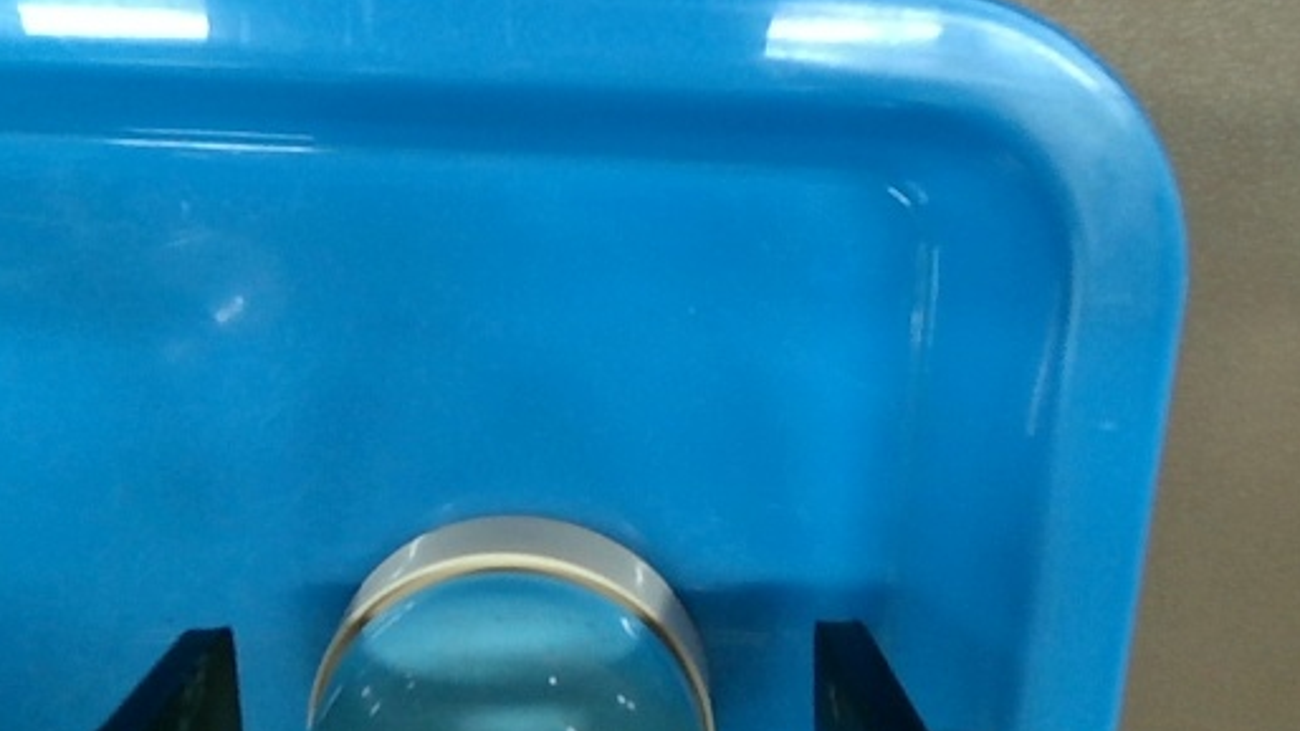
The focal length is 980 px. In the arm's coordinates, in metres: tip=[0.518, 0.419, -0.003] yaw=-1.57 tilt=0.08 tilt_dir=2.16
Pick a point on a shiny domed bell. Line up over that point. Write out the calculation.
Shiny domed bell: pixel (507, 686)
Going straight down, the gripper lands at: (525, 640)
Offset right in the picture ~ 0.001 m
Offset up in the picture ~ 0.010 m (measured in the arm's xy plane; from this camera angle, the point appears below the landing spot)
Picture right, in the arm's axes = (cos(yaw), sin(yaw)) = (cos(-1.57), sin(-1.57)) = (0.001, -1.000)
Picture up, in the arm's axes = (-sin(yaw), cos(yaw)) = (1.000, 0.001)
Move = offset right * picture right + offset up * picture up = 0.001 * (0.001, -1.000) + 0.010 * (1.000, 0.001) = (0.010, -0.001) m
Target = tip + move = (0.518, 0.419) + (0.010, -0.001) = (0.528, 0.418) m
Length of the move = sqrt(0.010**2 + (-0.001)**2) = 0.010 m
Lined up to begin with (within 0.02 m)? 0.010 < 0.02, so yes
